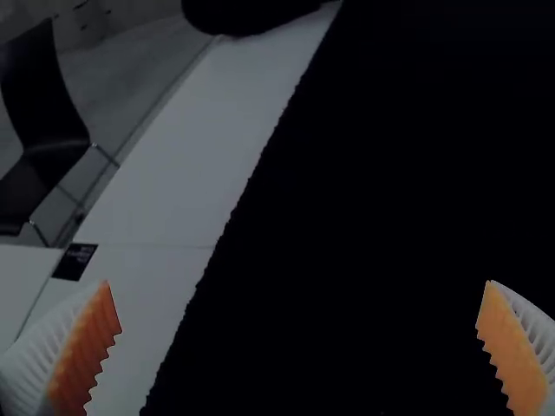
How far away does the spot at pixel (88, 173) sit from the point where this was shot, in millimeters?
It's roughly 2129 millimeters from the lens.
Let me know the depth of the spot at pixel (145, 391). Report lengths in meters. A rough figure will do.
It's about 0.31 meters away.
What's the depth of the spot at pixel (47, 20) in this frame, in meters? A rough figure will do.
1.10 meters from the camera.
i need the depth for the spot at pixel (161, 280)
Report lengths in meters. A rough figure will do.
It's about 0.38 meters away.
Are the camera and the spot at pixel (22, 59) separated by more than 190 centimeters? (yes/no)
no
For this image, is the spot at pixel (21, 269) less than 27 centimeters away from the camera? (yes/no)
no
